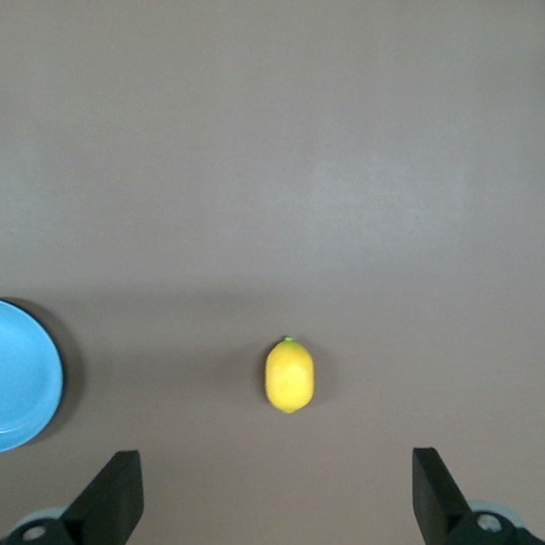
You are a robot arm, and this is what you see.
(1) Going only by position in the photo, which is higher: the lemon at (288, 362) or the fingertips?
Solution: the lemon at (288, 362)
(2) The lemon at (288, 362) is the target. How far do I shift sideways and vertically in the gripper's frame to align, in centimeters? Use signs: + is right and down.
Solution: [-1.0, 7.4]
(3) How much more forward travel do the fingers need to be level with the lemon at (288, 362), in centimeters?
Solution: 38.1
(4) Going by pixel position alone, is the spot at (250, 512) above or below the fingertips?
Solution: below
